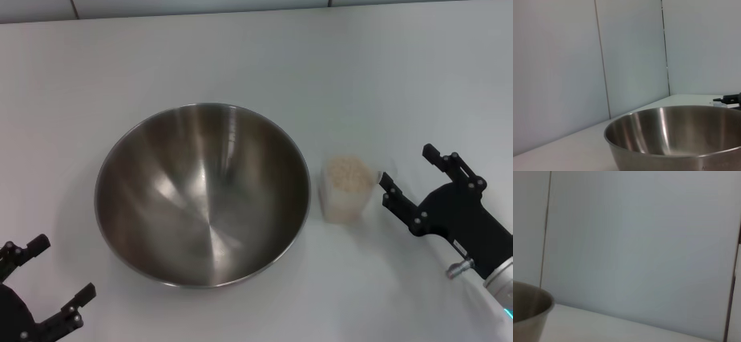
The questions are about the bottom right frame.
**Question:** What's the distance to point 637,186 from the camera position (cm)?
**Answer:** 59.2 cm

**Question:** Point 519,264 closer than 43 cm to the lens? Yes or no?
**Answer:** No

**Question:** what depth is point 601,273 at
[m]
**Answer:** 0.632 m

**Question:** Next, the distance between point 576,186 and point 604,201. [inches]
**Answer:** 3.0 in

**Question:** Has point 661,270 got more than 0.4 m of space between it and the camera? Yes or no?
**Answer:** Yes

